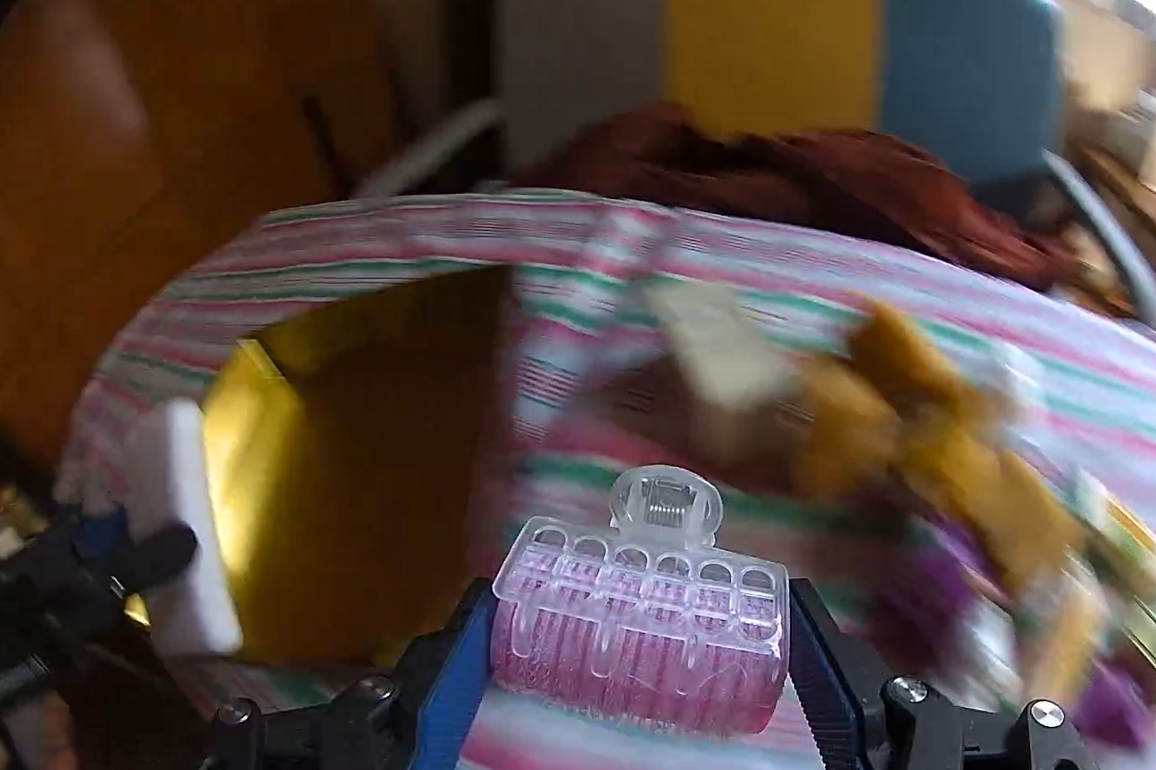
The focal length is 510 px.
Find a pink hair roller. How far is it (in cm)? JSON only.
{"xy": [641, 631], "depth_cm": 10.0}
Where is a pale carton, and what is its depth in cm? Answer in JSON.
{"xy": [724, 361], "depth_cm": 26.7}
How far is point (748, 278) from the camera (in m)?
0.390
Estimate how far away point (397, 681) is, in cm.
7.4
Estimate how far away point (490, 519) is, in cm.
23.5
